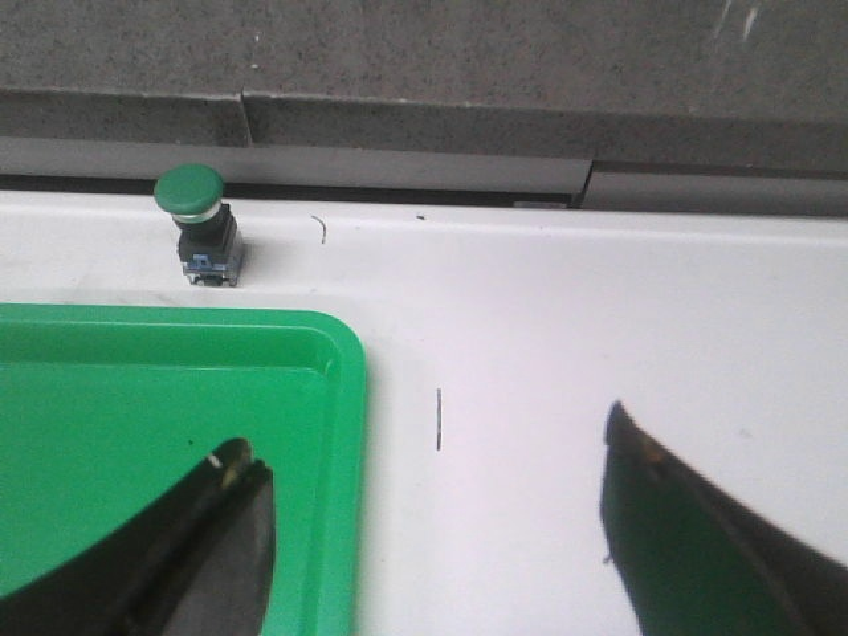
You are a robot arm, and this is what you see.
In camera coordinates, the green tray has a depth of 370 mm.
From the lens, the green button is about 368 mm away.
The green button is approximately 36 mm in width.
